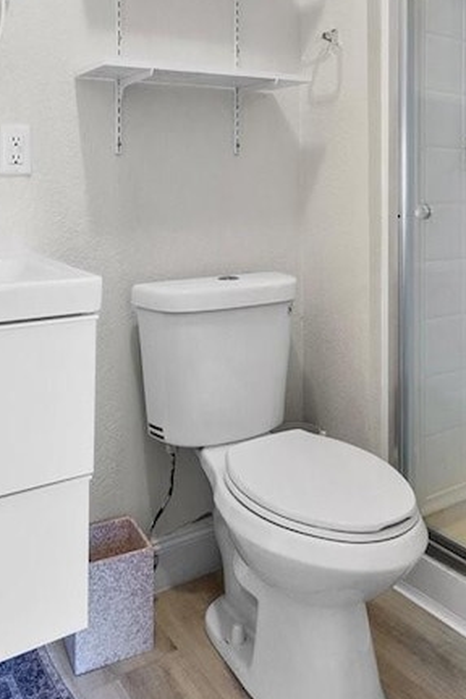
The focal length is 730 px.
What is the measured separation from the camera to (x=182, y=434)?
182 centimetres

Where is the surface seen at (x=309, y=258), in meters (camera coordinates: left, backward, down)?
(-0.23, -2.11, -0.27)

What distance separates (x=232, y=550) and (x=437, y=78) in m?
1.28

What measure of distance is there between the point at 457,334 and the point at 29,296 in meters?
1.17

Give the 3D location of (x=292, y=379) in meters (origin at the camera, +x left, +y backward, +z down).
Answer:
(-0.18, -2.21, 0.07)

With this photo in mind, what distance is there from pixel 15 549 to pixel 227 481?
0.46m

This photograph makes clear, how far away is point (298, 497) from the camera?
151 centimetres

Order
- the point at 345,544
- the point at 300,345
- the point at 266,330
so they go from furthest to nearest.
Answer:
the point at 300,345, the point at 266,330, the point at 345,544

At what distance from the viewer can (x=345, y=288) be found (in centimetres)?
200

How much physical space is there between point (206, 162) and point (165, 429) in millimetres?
692

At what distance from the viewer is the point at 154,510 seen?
6.70ft

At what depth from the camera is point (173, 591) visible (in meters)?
2.09

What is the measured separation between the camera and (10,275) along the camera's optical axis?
1581 millimetres

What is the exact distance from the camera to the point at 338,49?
1.88m

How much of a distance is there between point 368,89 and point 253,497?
105 cm

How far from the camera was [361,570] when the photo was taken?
1.40m

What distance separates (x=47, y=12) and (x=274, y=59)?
0.67 m

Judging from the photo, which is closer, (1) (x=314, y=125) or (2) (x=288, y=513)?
(2) (x=288, y=513)

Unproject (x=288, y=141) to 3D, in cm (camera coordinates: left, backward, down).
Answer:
(-16, -206, -61)

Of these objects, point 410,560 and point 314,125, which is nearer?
point 410,560

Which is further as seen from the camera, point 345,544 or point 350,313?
point 350,313

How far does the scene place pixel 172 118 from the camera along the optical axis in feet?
6.03

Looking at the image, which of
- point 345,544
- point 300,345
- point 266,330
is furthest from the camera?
point 300,345
